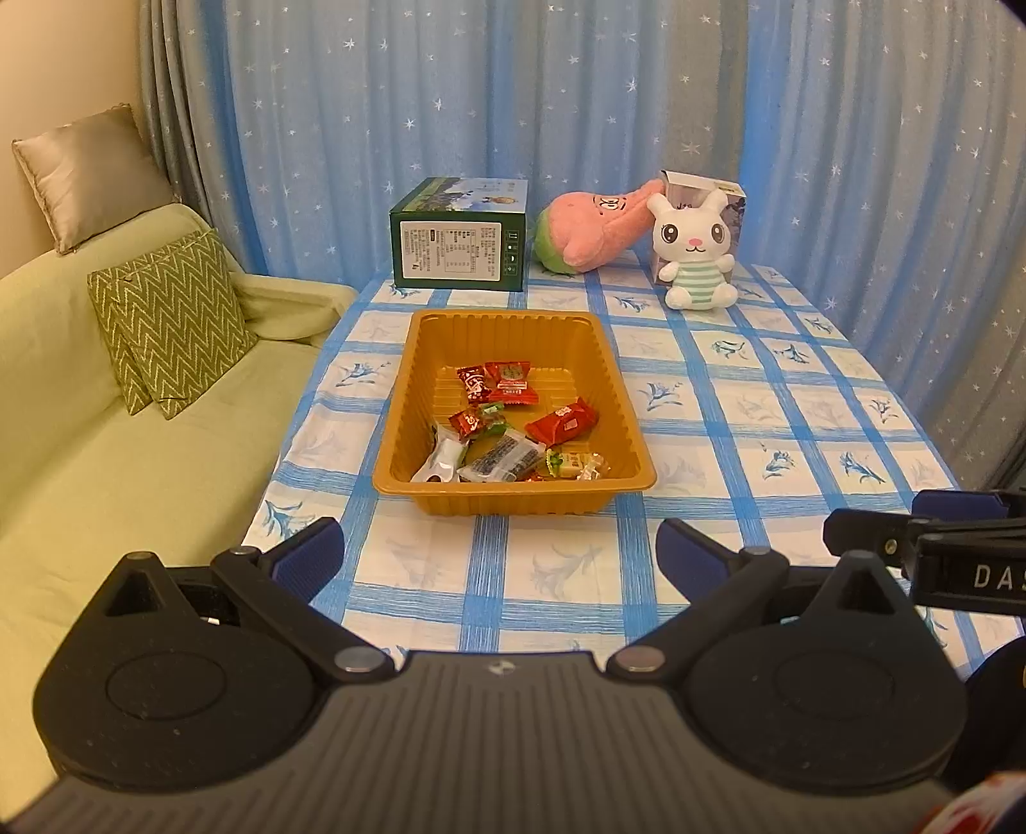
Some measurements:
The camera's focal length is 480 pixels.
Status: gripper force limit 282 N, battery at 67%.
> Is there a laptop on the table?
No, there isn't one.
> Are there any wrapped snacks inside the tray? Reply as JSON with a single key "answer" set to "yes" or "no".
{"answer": "yes"}
> Can you tell how far the orange plastic tray at pixel [507, 321] is from the camera (cm)?
It's about 54.8 centimetres away.
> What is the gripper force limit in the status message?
282 N
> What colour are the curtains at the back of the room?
Mostly blue
> From where the camera stands, is the white rabbit plush at pixel [696, 254] or the green sofa at pixel [97, 417] closer?
The white rabbit plush is closest.
> At what distance from the camera does the small box at pixel [706, 190] appear (cm)?
65.7 centimetres from the camera.
